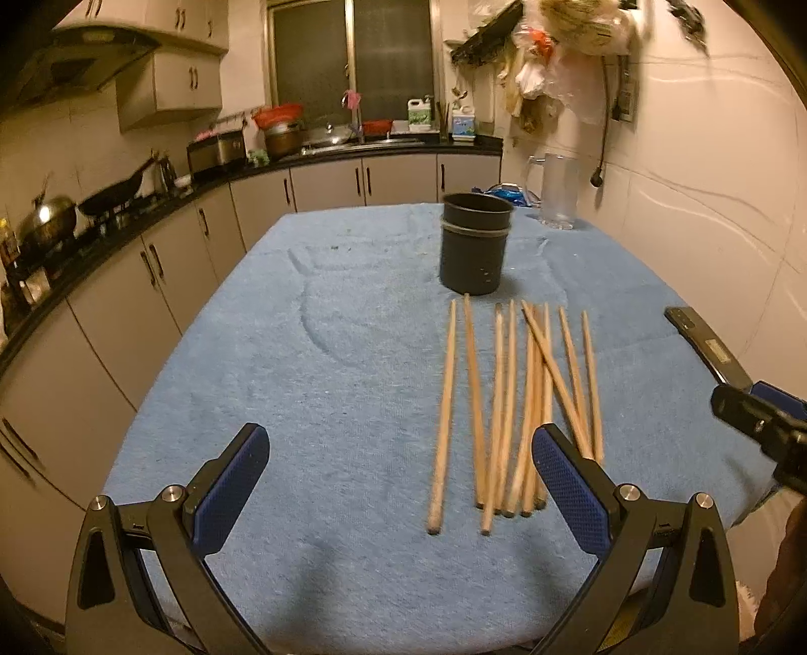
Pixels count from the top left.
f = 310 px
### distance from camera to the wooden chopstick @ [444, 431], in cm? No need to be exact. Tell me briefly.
The wooden chopstick @ [444, 431] sits about 20 centimetres away.

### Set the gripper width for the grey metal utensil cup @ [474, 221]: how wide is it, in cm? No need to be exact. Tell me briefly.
I'd put it at 7 centimetres.

